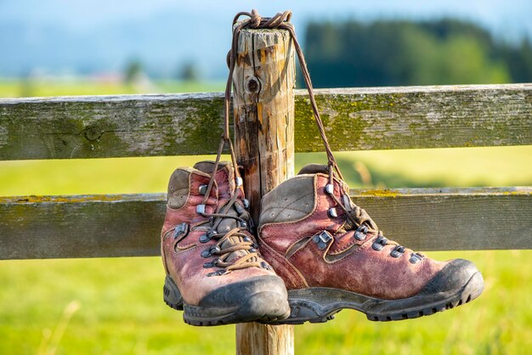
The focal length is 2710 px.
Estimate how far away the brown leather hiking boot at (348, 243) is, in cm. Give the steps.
Edge pixels: (269, 263), (474, 265)
Actual size: about 29.1 cm
Size in pixels = sqrt((474 - 269)^2 + (265 - 263)^2) = 205 px
Depth = focal length * actual size / size in pixels = 2710 * 29.1 / 205 = 384.7 cm
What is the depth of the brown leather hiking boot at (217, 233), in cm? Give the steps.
Edge pixels: (224, 161), (224, 325)
Actual size: about 23.1 cm
Size in pixels = 325 - 161 = 164 px
Depth = focal length * actual size / size in pixels = 2710 * 23.1 / 164 = 381.7 cm
